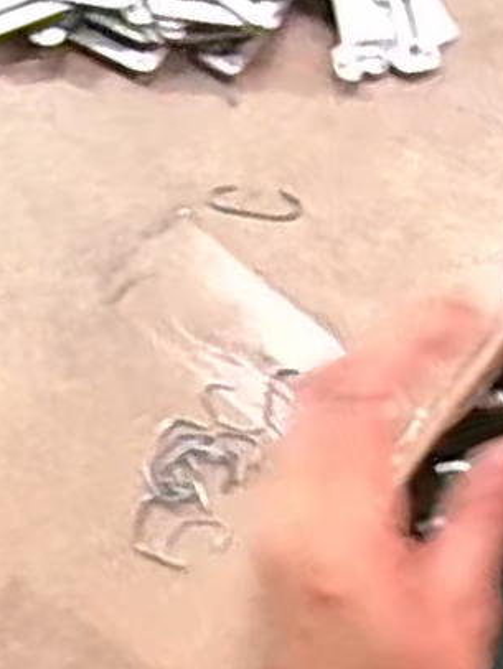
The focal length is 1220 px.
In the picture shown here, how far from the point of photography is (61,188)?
495 millimetres

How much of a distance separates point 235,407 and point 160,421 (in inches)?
1.15

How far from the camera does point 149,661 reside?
0.450 meters

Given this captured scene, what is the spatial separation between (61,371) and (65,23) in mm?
145

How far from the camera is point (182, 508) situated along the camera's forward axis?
0.462m

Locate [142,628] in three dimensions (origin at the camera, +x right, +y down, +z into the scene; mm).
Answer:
(-39, 106, 453)

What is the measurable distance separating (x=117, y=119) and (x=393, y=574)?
0.846 feet

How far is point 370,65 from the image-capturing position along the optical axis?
0.501m

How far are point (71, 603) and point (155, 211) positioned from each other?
0.507 feet

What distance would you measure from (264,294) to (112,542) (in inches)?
4.34

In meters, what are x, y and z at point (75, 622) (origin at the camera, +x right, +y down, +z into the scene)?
(-0.064, 0.104, 0.455)

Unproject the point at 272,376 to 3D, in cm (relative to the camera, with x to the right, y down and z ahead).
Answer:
(0.8, 1.6, 46.9)

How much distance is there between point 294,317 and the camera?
1.559 feet

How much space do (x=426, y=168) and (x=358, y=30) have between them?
0.065 meters

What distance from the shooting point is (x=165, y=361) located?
0.479 metres

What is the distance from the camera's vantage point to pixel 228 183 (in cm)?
49.6

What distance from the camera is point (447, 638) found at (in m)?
0.315

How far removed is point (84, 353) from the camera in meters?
0.482
